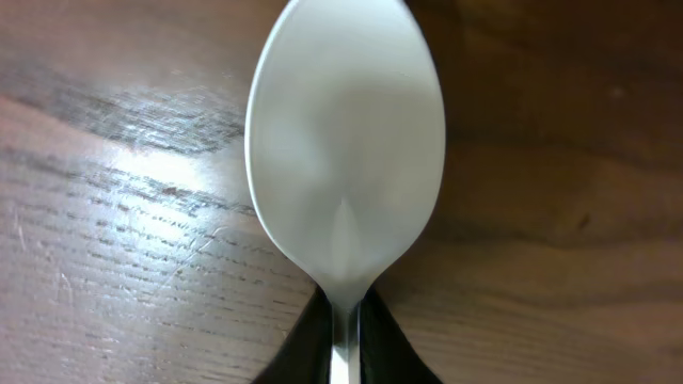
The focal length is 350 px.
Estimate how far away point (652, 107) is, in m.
0.073
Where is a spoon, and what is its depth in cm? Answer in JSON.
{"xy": [345, 144], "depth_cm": 7.2}
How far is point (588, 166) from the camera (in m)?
0.079
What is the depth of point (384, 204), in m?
0.077
